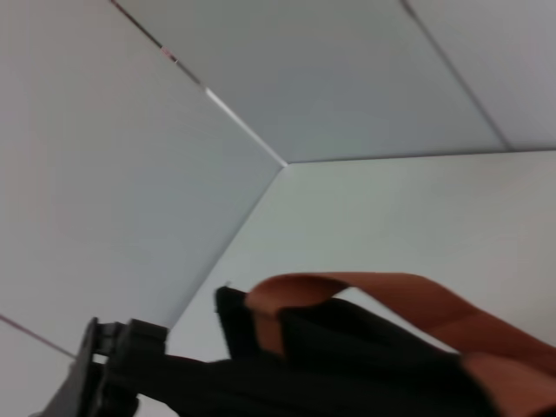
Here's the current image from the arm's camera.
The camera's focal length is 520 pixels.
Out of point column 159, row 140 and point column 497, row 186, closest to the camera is point column 497, row 186.
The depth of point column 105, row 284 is 727 mm.
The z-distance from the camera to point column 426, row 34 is 425 mm.
